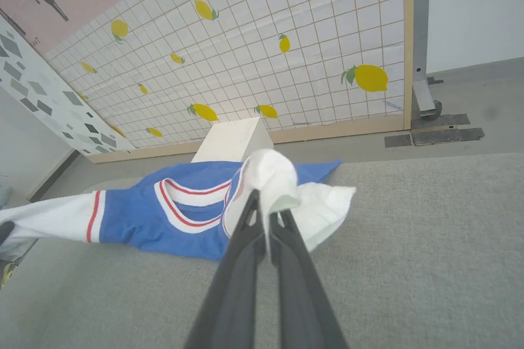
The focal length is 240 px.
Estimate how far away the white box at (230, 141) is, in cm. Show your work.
Real span ≈ 26.7 cm
Edge pixels: (200, 145), (270, 136)
Span in pixels = √((270 − 200)² + (145 − 136)²) = 71 px
Depth = focal length × real span ÷ span in pixels = 240 × 26.7 ÷ 71 = 90.3 cm
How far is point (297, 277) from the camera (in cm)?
6.6
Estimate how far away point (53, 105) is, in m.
1.162
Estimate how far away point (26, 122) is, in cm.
156.0
